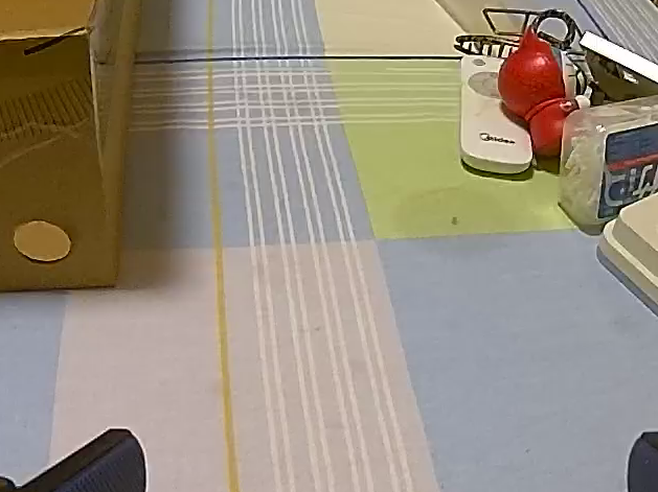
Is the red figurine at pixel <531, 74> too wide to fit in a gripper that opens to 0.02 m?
yes
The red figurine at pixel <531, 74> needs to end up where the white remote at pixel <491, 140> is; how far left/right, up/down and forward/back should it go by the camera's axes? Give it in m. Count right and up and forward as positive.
-0.022, -0.036, +0.011
